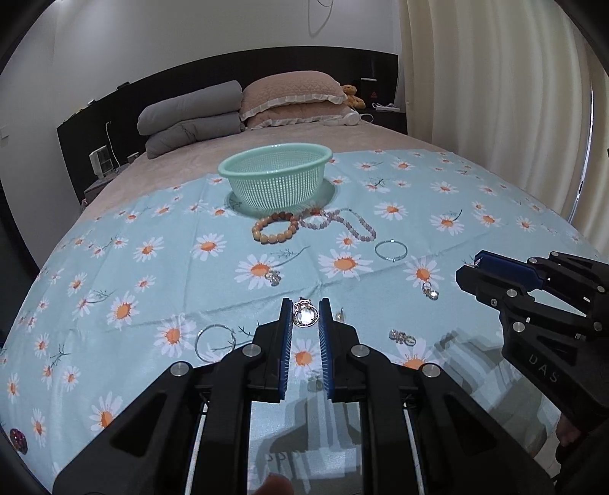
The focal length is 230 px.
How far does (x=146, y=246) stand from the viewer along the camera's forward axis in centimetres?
34.9

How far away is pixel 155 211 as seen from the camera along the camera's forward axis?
46.3cm

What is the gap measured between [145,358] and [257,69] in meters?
1.797

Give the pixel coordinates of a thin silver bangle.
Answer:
(391, 250)

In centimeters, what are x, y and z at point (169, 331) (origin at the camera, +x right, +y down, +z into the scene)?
(-14.7, 9.2, 21.4)

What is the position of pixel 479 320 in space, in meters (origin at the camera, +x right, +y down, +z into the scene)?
(0.194, 0.081, 0.195)

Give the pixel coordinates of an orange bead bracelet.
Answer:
(275, 229)

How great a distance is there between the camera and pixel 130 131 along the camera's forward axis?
1.244 meters

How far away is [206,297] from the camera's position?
25.3 cm

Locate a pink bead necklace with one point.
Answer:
(343, 225)

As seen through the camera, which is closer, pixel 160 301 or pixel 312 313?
pixel 312 313

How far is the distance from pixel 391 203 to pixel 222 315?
1.085 ft

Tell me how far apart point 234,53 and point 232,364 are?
1874 millimetres

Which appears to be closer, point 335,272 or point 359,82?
point 335,272

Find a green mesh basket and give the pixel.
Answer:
(275,179)

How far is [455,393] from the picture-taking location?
0.047 metres

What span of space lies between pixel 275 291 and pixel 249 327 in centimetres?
5.2

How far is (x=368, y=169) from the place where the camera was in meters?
0.541

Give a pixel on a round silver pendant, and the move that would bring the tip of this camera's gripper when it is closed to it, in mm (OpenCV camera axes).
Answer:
(305, 315), offset (1, 1, -10)

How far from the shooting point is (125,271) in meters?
0.298

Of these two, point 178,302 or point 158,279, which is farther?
point 158,279

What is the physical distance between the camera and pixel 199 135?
3.729 ft
